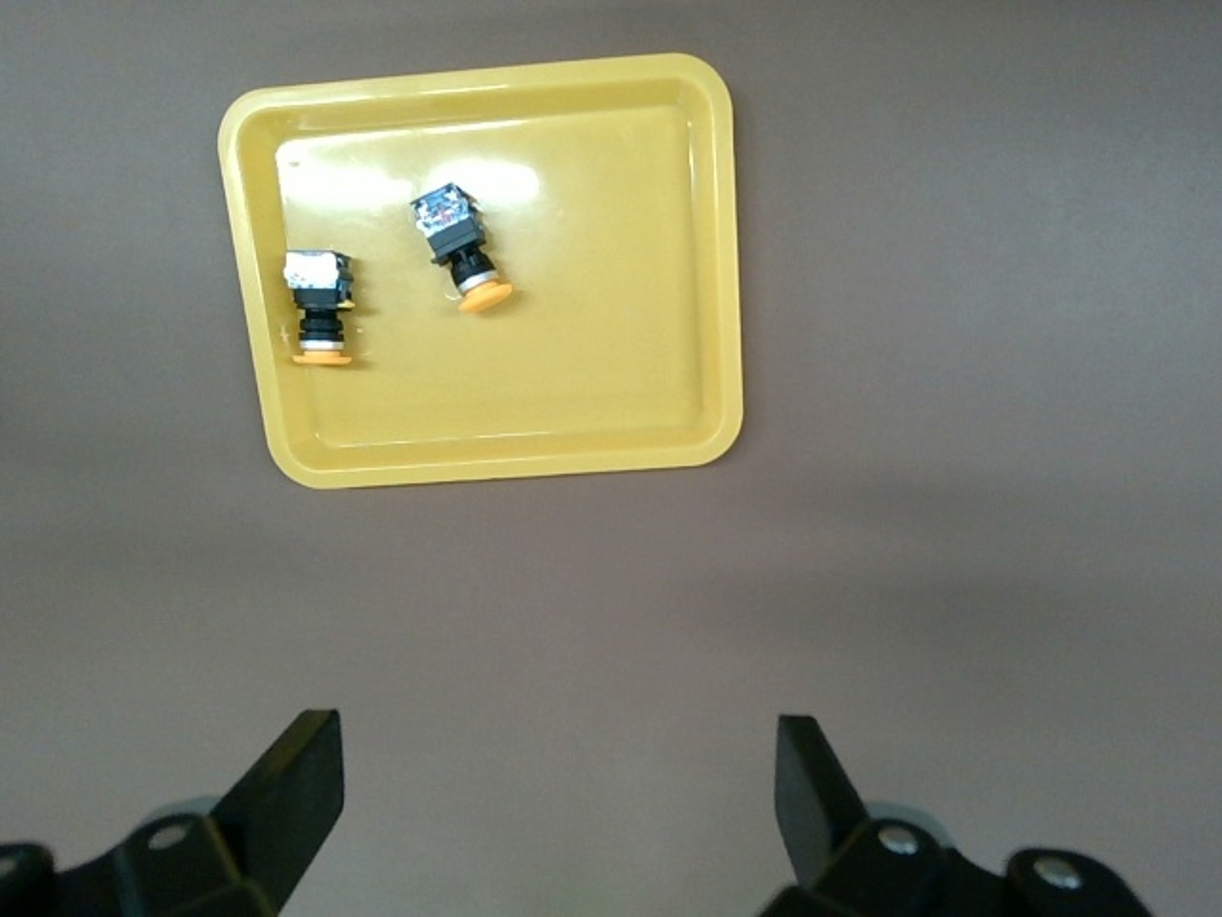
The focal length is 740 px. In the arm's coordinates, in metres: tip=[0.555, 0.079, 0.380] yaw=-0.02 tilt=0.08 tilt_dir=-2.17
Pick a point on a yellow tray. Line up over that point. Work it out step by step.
Yellow tray: at (596, 163)
Going straight down, the gripper lands at: (616, 453)
Offset right in the image ≈ -0.012 m
Offset up in the image ≈ 0.198 m
Image right, in the arm's axes = (cos(yaw), sin(yaw)) = (cos(-0.02), sin(-0.02)) = (1.000, -0.020)
Image up, in the arm's axes = (-sin(yaw), cos(yaw)) = (0.020, 1.000)
Move = offset right × image right + offset up × image up = -0.012 × (1.000, -0.020) + 0.198 × (0.020, 1.000) = (-0.008, 0.198) m
Target = tip + move = (0.555, 0.079) + (-0.008, 0.198) = (0.547, 0.277) m
Length of the move = √((-0.008)² + 0.198²) = 0.198 m
Lined up before moving (within 0.02 m)? 0.198 ≥ 0.02, so no
